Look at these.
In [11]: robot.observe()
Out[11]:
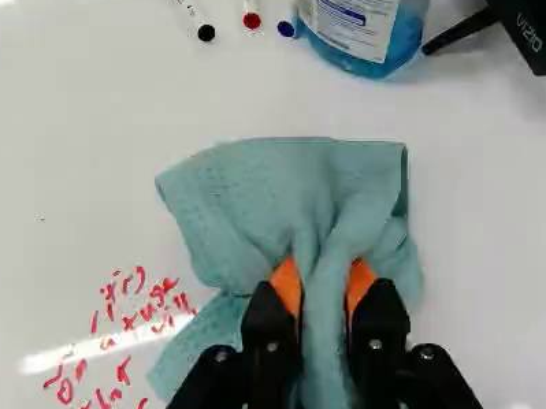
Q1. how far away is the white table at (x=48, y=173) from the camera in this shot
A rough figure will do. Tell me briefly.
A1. The white table at (x=48, y=173) sits about 284 mm away.

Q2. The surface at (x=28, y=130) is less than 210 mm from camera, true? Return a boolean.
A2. false

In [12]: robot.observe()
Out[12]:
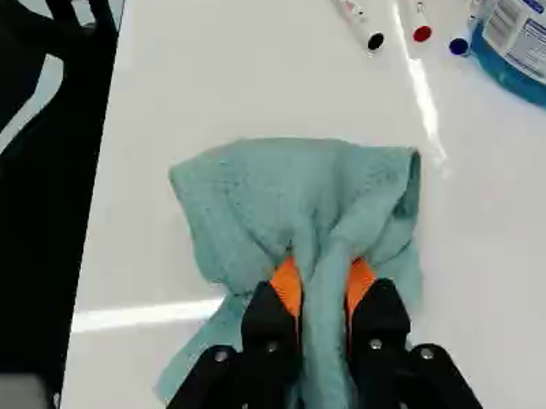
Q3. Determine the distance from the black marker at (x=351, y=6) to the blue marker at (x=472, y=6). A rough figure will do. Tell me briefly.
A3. It comes to 111 mm.

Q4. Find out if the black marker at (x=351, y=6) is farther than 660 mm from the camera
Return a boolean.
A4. false

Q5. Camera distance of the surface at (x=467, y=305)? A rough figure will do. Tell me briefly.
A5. 190 mm.

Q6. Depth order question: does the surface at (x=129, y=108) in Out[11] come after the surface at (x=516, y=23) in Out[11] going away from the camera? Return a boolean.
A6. true

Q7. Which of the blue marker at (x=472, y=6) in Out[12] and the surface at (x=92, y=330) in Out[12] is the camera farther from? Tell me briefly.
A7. The blue marker at (x=472, y=6) in Out[12], it's more distant.

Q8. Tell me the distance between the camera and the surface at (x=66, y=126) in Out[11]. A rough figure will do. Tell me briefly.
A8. Maybe 302 mm.

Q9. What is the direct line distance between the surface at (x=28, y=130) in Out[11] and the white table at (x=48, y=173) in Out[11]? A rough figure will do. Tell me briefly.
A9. Somewhere around 52 mm.

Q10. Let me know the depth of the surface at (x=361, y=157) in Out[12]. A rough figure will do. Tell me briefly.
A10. Estimated at 174 mm.

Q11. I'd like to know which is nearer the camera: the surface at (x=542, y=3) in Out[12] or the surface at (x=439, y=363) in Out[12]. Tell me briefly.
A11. That's the surface at (x=439, y=363) in Out[12].

